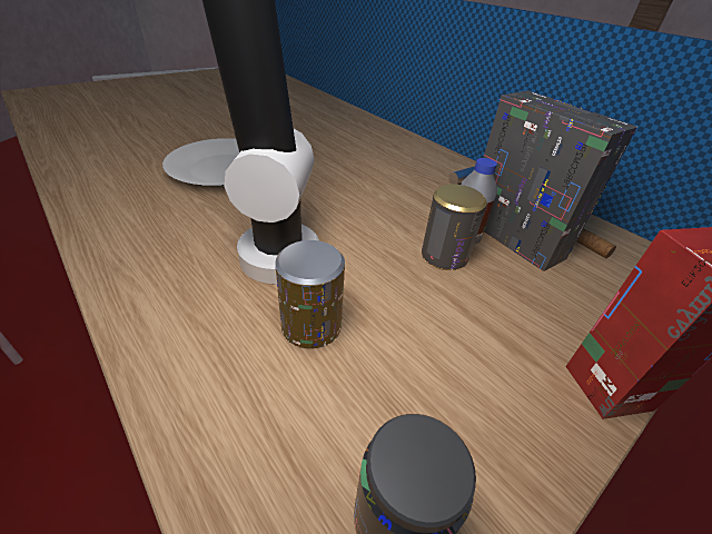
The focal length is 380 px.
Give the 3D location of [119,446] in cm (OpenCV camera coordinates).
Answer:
(-73.4, 55.8, 118.1)

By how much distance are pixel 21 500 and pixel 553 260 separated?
1.474 metres

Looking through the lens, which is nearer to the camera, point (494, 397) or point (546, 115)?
point (494, 397)

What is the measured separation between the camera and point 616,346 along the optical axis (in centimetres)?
37.8

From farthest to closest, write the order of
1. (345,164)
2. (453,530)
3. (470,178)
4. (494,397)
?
(345,164) → (470,178) → (494,397) → (453,530)

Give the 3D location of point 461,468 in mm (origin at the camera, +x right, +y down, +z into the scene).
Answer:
(69, 133, 250)

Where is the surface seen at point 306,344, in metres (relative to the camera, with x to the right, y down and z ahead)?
(-0.057, 0.089, 0.438)

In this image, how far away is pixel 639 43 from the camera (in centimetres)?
58.8

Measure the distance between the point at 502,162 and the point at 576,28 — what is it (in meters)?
0.289

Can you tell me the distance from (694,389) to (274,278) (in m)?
1.778

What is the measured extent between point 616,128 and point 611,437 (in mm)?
359

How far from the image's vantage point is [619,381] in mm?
378

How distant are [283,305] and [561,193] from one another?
1.331 ft

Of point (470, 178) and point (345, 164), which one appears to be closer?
point (470, 178)

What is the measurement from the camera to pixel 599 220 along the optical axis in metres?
0.718

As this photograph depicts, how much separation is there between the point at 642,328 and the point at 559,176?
0.250m

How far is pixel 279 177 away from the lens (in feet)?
1.413

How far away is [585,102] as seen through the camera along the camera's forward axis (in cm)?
67.3

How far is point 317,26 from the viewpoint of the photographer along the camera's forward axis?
1.148 metres

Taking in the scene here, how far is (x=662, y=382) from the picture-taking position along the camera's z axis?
368 millimetres

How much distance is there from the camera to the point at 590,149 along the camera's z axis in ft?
1.563

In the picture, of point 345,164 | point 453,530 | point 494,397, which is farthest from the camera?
point 345,164

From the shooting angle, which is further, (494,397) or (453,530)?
(494,397)
